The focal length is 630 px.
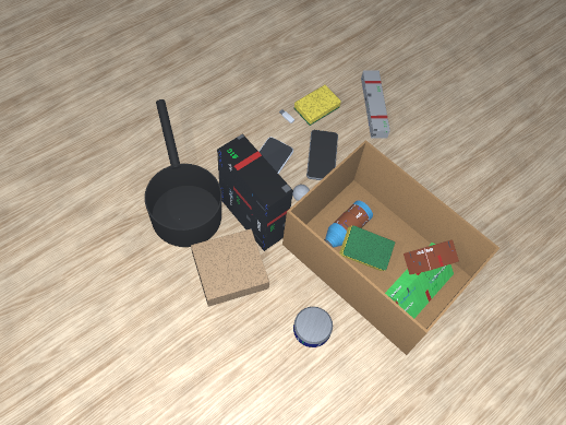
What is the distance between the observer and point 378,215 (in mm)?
1521

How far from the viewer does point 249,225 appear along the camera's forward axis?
144.3 centimetres

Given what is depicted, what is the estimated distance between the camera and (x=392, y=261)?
1466 millimetres

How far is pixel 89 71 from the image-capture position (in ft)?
5.477

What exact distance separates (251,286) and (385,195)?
398 mm

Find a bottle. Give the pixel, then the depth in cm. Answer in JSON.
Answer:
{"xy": [347, 220], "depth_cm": 144.7}

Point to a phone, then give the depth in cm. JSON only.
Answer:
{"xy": [322, 154], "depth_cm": 158.6}

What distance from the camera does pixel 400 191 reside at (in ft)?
4.731

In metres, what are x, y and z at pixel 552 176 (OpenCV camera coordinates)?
(0.705, -0.095, 1.610)

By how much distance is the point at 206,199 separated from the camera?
4.959ft

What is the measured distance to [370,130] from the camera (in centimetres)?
163.1

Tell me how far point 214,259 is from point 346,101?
0.588 metres

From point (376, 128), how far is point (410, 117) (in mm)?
127

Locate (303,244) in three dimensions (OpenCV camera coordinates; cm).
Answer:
(4.6, 7.0, 137.5)

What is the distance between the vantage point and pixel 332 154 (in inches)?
62.52

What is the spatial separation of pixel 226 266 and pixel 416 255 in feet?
1.365

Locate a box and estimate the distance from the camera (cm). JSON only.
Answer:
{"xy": [375, 104], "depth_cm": 163.7}
